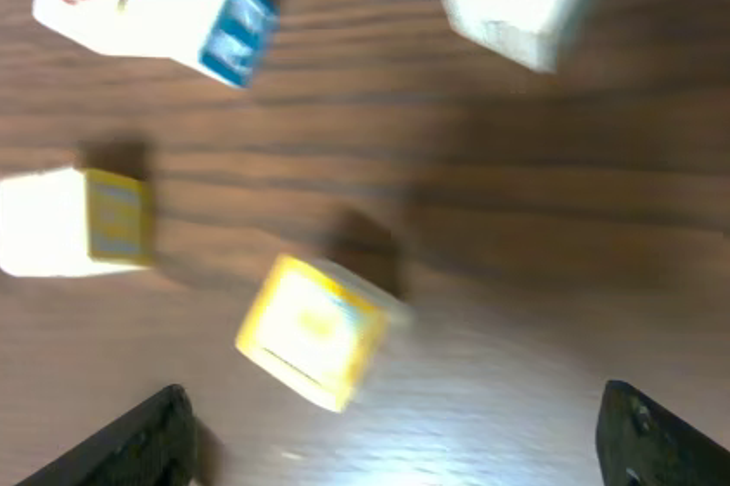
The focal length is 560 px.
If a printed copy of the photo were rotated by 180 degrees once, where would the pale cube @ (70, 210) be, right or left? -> right
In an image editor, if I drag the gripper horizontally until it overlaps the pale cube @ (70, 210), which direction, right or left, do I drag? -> left
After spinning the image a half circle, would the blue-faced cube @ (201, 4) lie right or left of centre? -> right
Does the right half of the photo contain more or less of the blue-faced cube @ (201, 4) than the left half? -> less
